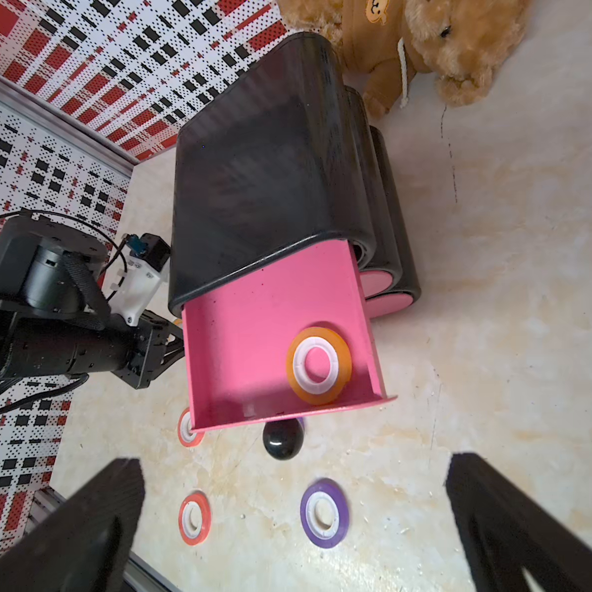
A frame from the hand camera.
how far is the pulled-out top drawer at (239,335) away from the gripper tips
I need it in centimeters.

22.3 centimetres

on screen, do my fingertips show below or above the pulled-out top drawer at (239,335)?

below

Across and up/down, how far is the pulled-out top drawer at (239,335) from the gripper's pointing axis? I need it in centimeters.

left 5.0 centimetres; down 8.5 centimetres

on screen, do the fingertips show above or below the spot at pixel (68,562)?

above

